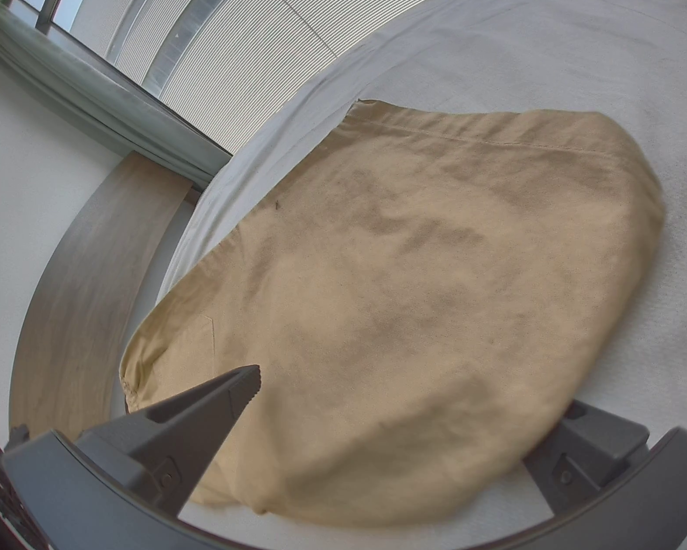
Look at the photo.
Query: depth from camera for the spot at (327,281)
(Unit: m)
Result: 0.124m
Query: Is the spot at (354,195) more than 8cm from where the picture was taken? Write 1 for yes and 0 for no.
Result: 1
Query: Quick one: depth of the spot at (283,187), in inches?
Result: 8.9in
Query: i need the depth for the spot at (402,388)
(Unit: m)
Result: 0.069m
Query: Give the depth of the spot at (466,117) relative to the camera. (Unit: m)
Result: 0.105m
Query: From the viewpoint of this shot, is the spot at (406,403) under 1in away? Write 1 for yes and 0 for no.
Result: 0
